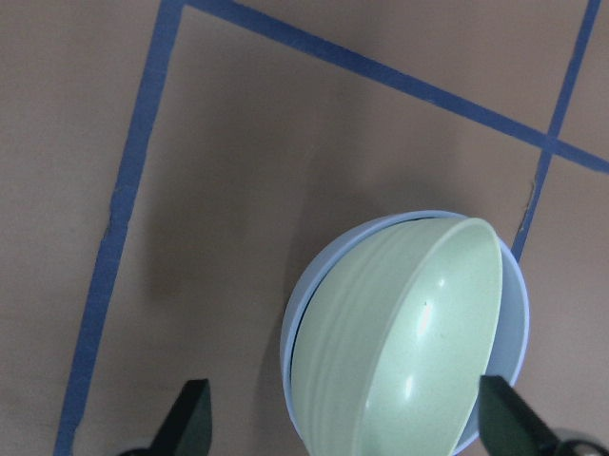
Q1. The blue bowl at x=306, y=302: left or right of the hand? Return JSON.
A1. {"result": "left"}

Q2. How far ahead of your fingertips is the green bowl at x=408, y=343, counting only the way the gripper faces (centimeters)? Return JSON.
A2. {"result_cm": 9.2}

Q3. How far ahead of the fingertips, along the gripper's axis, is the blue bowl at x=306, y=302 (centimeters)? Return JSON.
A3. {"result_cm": 3.0}

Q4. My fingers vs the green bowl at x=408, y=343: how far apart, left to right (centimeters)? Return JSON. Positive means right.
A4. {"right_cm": 4.5}

